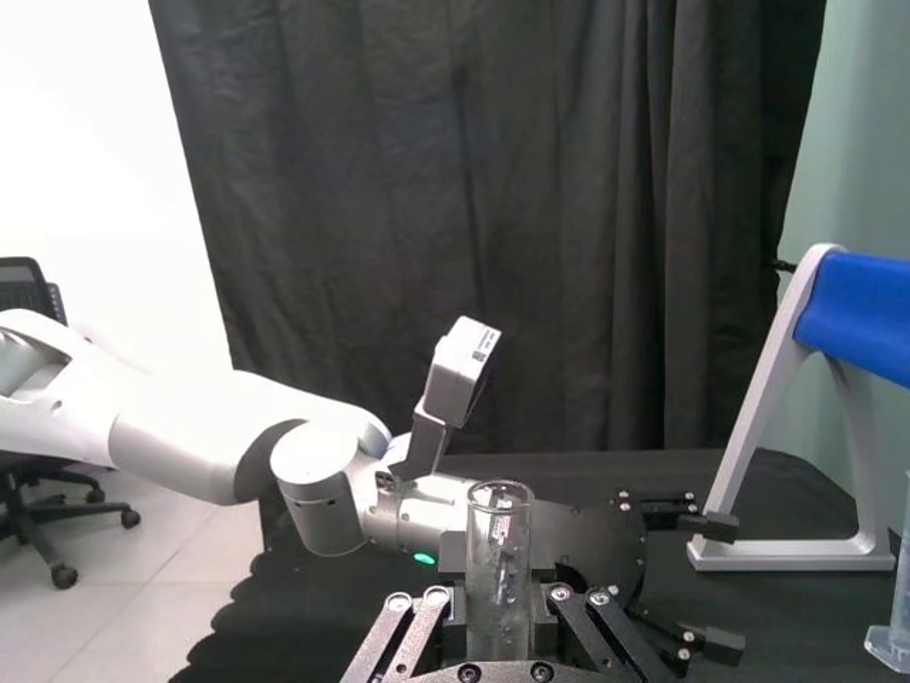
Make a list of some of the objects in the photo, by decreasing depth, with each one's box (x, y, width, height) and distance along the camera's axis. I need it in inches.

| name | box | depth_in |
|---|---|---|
| black office chair | [0, 258, 141, 331] | 73.8 |
| black curtain | [151, 0, 674, 452] | 39.8 |
| white metal stand | [687, 245, 207, 327] | 17.0 |

